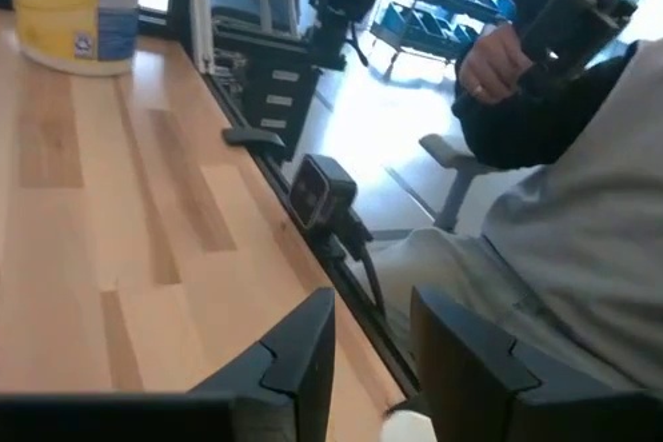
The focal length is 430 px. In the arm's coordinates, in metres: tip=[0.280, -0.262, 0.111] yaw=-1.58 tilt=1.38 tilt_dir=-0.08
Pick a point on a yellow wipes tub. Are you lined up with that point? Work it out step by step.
Yellow wipes tub: at (78, 16)
Going straight down, the gripper lands: below the picture
Gap right in the picture ~ -0.245 m
Gap up in the picture ~ 0.348 m
Picture right, in the arm's axes = (cos(yaw), sin(yaw)) = (cos(-1.58), sin(-1.58)) = (-0.009, -1.000)
Picture up, in the arm's axes = (-sin(yaw), cos(yaw)) = (1.000, -0.009)
Move = gap right * picture right + gap up * picture up = -0.245 * (-0.009, -1.000) + 0.348 * (1.000, -0.009) = (0.350, 0.242) m
Target = tip + move = (0.280, -0.262) + (0.350, 0.242) = (0.630, -0.020) m
Length of the move = sqrt(0.350**2 + 0.242**2) = 0.426 m
Lined up (within 0.02 m)? 0.426 >= 0.02, so no
